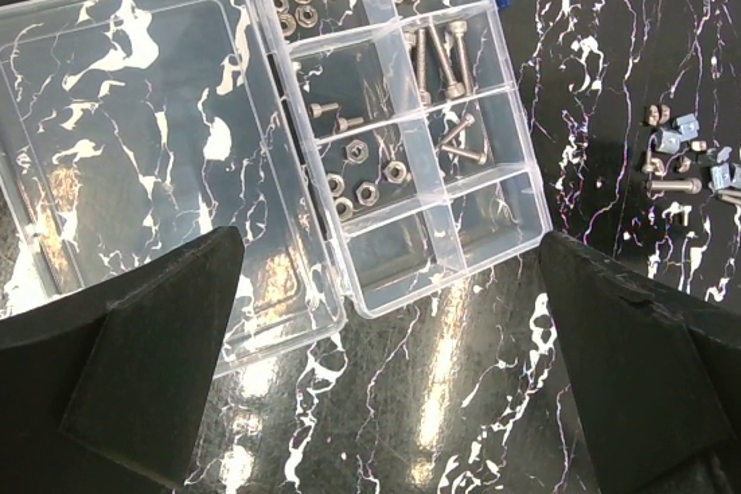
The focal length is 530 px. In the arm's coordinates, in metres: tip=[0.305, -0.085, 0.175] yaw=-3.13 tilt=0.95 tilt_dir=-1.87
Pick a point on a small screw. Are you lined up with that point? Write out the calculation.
Small screw: pixel (478, 158)
Going straight down, the gripper lands at: (280, 215)
Offset right in the picture ≈ 0.130 m
Offset up in the picture ≈ 0.037 m
Picture right, in the arm's axes = (cos(yaw), sin(yaw)) = (cos(-3.13), sin(-3.13)) = (-1.000, -0.012)
Picture up, in the arm's axes = (-sin(yaw), cos(yaw)) = (0.012, -1.000)
Move = offset right * picture right + offset up * picture up = 0.130 * (-1.000, -0.012) + 0.037 * (0.012, -1.000) = (-0.130, -0.039) m
Target = tip + move = (0.305, -0.085) + (-0.130, -0.039) = (0.175, -0.124) m
Length of the move = sqrt((-0.130)^2 + (-0.039)^2) = 0.136 m
Lined up (within 0.02 m)? 0.136 >= 0.02, so no
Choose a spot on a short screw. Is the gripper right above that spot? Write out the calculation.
Short screw: pixel (456, 27)
Going straight down, the gripper lands at: (280, 215)
Offset right in the picture ≈ 0.107 m
Offset up in the picture ≈ 0.119 m
Picture right, in the arm's axes = (cos(yaw), sin(yaw)) = (cos(-3.13), sin(-3.13)) = (-1.000, -0.012)
Picture up, in the arm's axes = (-sin(yaw), cos(yaw)) = (0.012, -1.000)
Move = offset right * picture right + offset up * picture up = 0.107 * (-1.000, -0.012) + 0.119 * (0.012, -1.000) = (-0.106, -0.120) m
Target = tip + move = (0.305, -0.085) + (-0.106, -0.120) = (0.199, -0.205) m
Length of the move = sqrt((-0.106)^2 + (-0.120)^2) = 0.160 m
Lined up (within 0.02 m)? 0.160 >= 0.02, so no
